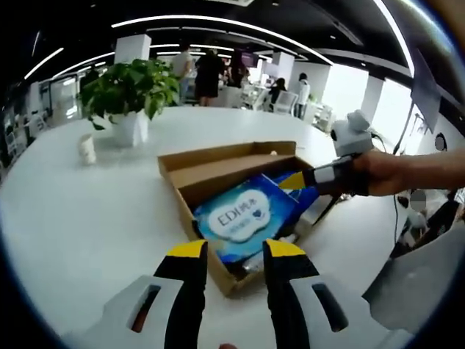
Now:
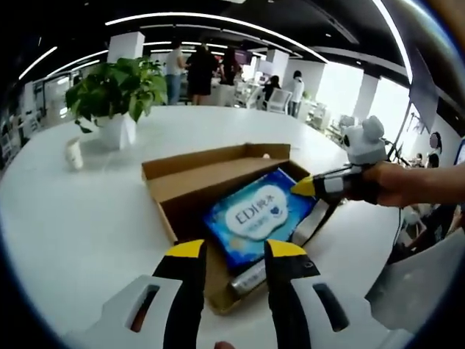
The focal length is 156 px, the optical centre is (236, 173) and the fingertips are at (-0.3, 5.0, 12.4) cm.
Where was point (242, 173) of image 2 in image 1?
[251, 165]
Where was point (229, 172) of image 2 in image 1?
[238, 166]
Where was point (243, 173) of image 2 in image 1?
[253, 165]
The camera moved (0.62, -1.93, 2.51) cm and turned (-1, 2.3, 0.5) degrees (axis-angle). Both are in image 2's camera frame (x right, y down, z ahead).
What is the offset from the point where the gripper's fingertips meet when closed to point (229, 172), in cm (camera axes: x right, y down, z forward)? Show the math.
In image 1: (238, 166)
Lens distortion: small
Without the rotation = (238, 166) rotated by (1, -2.3, -0.5) degrees = (232, 163)
Parallax in y = 163 − 172 = -9 px, too small to triangulate
Depth by eye ≈ 28.9 cm
Right of the camera = (x − centre x) × depth ÷ focal length = (229 − 236) × 28.9 ÷ 156 = -1.3 cm
Down from the camera = (y − centre y) × depth ÷ focal length = (172 − 173) × 28.9 ÷ 156 = -0.2 cm
Offset = (right, down, depth) − fingertips = (-1.3, -0.2, 28.9) − (-0.3, 5.0, 12.4) = (-1.0, -5.2, 16.5) cm
Would the fingertips close on that exact spot? no
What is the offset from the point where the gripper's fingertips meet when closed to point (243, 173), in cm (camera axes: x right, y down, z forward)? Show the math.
In image 1: (253, 165)
Lens distortion: too large to triangulate
Depth by eye ≈ 27.2 cm
Right of the camera = (x − centre x) × depth ÷ focal length = (243 − 236) × 27.2 ÷ 156 = 1.2 cm
Down from the camera = (y − centre y) × depth ÷ focal length = (173 − 173) × 27.2 ÷ 156 = 0.0 cm
Offset = (right, down, depth) − fingertips = (1.2, 0.0, 27.2) − (-0.3, 5.0, 12.4) = (1.5, -5.0, 14.8) cm
Would the fingertips close on that exact spot? no
